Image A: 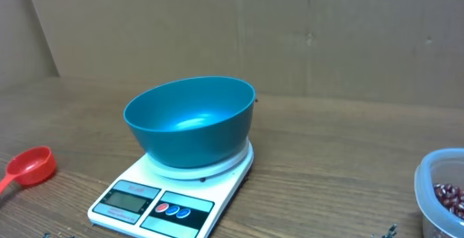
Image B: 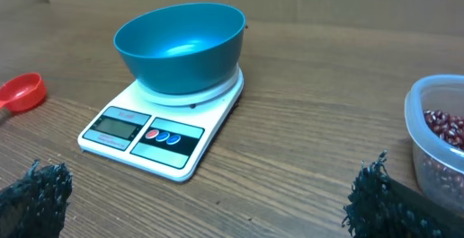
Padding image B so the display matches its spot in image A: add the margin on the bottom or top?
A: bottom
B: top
B
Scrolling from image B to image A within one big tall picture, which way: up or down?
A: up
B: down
A
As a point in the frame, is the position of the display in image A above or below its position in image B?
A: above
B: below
B
